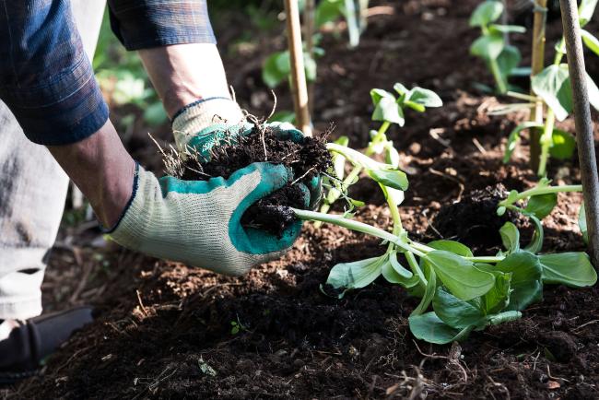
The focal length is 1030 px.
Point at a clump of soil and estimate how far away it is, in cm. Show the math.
Position in the image: (270, 152)
Edges: (183, 169), (325, 170)
Span in the image = sqrt((325 - 183)^2 + (170 - 169)^2) = 142 px
Real span: about 13.8 cm
Distance = focal length * real span / span in the image = 1030 * 13.8 / 142 = 100.1 cm
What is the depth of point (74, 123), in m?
0.900
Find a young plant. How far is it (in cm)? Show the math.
Position in the image: (453, 265)
Edges: (293, 210), (594, 282)
Span in the image = sqrt((594 - 293)^2 + (282 - 210)^2) = 309 px
Real span: about 28.5 cm
Distance = focal length * real span / span in the image = 1030 * 28.5 / 309 = 95.0 cm
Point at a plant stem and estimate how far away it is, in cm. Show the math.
Position in the image: (380, 234)
Edges: (291, 208), (498, 262)
Span in the image = sqrt((498 - 291)^2 + (262 - 208)^2) = 214 px
Real span: about 20.1 cm
Distance = focal length * real span / span in the image = 1030 * 20.1 / 214 = 96.7 cm
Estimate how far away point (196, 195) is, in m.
0.967
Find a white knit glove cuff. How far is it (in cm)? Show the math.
Position in the image: (205, 117)
Edges: (172, 130), (238, 104)
Span in the image = sqrt((238 - 172)^2 + (130 - 104)^2) = 71 px
Real span: about 7.3 cm
Distance = focal length * real span / span in the image = 1030 * 7.3 / 71 = 105.9 cm
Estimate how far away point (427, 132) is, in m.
1.374
